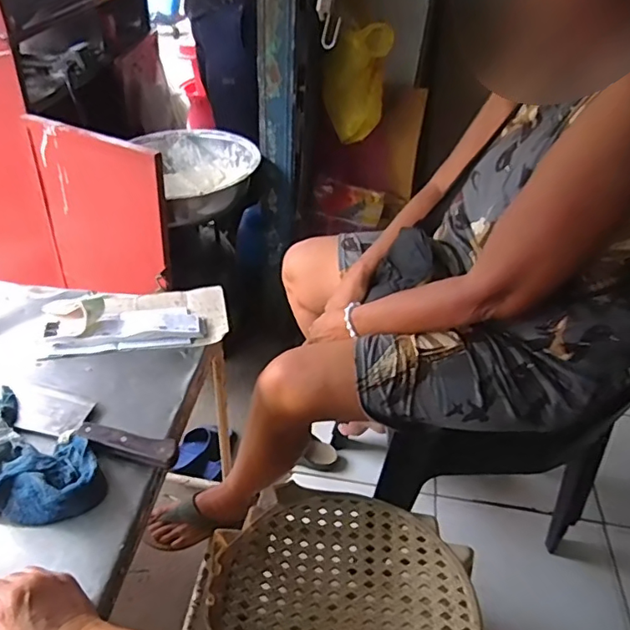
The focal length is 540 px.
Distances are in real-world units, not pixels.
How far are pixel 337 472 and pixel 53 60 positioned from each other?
1452mm

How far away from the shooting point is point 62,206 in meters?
1.473

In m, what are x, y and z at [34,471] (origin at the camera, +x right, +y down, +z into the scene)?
(-0.317, 0.177, 0.551)

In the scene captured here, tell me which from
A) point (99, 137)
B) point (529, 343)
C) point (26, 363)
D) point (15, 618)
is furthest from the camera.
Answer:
point (99, 137)

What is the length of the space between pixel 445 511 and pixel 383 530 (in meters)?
0.575

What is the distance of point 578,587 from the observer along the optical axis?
48.29 inches

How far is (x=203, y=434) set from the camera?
1.489 meters

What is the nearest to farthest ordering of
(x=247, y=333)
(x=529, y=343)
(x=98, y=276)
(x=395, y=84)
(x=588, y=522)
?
(x=529, y=343)
(x=588, y=522)
(x=98, y=276)
(x=395, y=84)
(x=247, y=333)

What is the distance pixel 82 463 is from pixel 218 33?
5.257 ft

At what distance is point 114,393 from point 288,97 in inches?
38.53

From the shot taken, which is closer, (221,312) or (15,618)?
(15,618)

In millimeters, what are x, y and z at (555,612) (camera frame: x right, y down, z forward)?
(518, 661, 1194)

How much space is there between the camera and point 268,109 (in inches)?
57.56

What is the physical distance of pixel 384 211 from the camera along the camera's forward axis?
1964 mm

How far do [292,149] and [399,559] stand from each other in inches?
43.17

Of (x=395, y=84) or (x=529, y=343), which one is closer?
(x=529, y=343)

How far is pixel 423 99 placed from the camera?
1.798m

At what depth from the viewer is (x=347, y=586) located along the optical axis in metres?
0.791

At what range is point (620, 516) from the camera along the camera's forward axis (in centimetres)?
146.7

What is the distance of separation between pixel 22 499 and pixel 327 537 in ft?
1.615

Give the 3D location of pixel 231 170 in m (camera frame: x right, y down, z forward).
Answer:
(-0.267, -0.426, 1.668)

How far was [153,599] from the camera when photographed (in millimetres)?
1179
